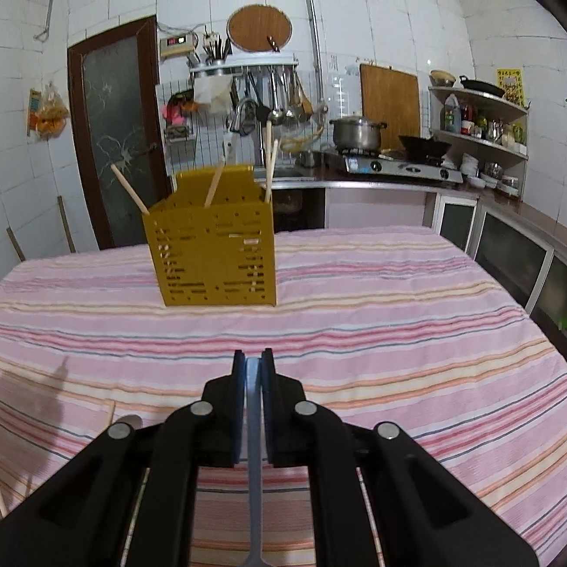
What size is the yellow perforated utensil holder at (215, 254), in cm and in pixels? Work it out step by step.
True size: about 18.2 cm
Edge pixels: (205, 168), (212, 305)
Size in pixels = sqrt((212 - 205)^2 + (305 - 168)^2) = 137 px
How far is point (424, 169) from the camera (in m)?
1.008
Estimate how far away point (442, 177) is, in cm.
100.8
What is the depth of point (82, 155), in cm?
138.0
